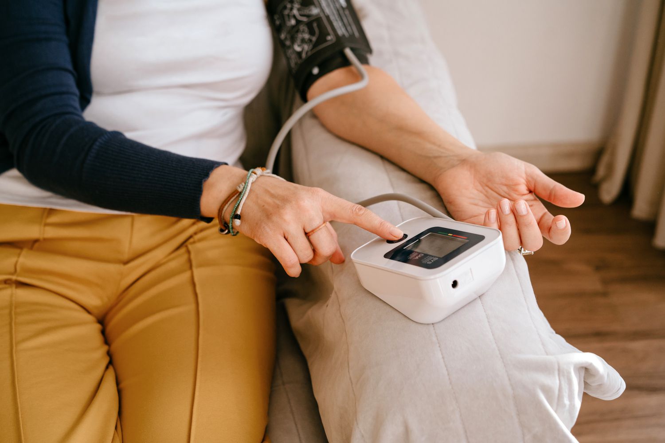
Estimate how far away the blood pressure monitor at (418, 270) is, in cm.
50.9
